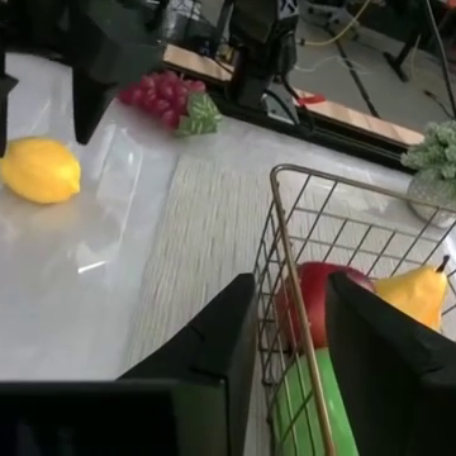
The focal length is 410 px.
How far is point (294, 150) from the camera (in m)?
0.580
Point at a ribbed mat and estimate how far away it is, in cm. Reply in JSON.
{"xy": [205, 215], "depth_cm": 41.9}
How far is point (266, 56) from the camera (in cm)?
54.5
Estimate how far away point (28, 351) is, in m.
0.266
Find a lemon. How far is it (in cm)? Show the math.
Location: (41, 171)
Endpoints: (39, 137), (39, 203)
Apparent size = 203 - 137 = 66 px
Actual size ≈ 5.5 cm
Distance = focal length · actual size / apparent size = 410 · 5.5 / 66 = 34.2 cm
